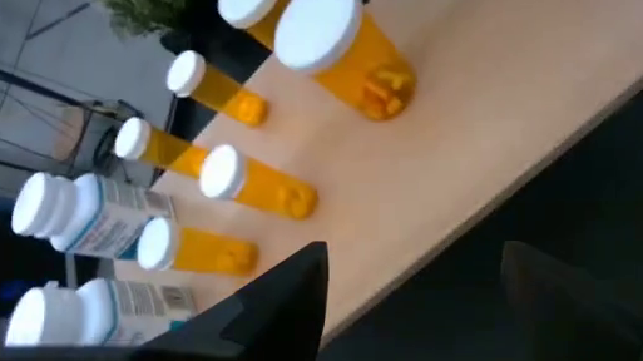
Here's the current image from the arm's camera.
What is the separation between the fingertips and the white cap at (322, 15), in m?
0.124

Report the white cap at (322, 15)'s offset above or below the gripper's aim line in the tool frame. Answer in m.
up by 0.066

